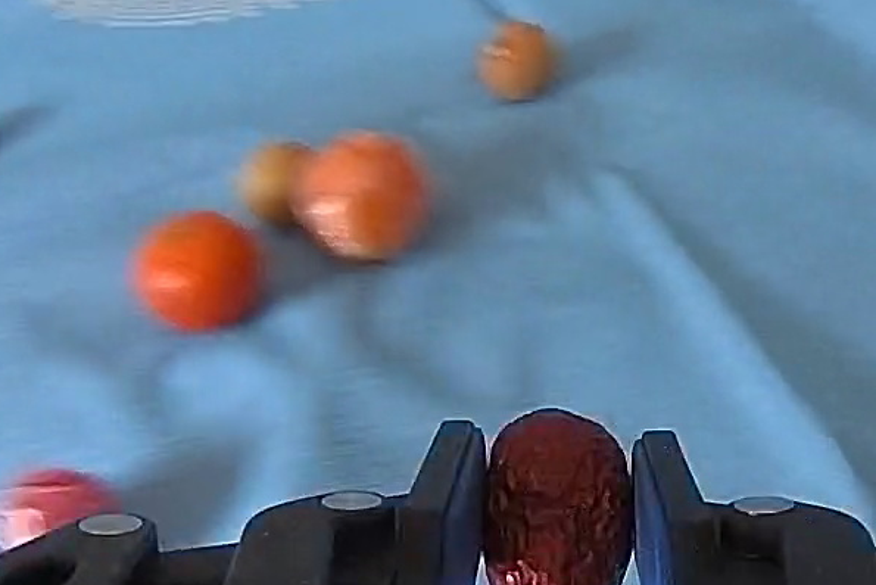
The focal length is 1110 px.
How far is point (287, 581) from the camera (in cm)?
8.2
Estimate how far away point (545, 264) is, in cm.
32.1
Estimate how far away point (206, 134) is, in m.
0.382
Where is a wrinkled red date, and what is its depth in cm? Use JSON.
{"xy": [557, 535], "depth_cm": 12.7}
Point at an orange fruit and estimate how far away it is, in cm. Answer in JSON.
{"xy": [198, 263], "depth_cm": 30.2}
